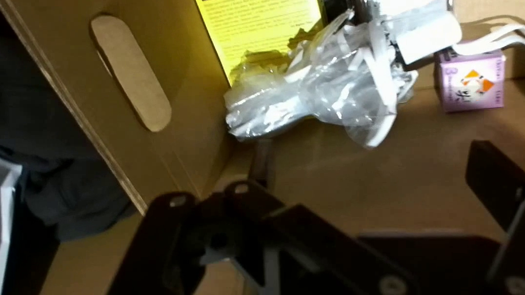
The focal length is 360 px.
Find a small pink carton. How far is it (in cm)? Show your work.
Pixel: (472, 73)
Endpoints: (471, 109), (472, 55)
Apparent span = √((472 - 471)² + (109 - 55)²) = 54 px
Actual span ≈ 6.3 cm
Distance = focal length × actual span / apparent span = 360 × 6.3 / 54 = 42.0 cm
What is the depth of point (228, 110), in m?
0.437
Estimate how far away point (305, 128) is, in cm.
46.9
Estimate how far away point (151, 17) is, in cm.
34.3
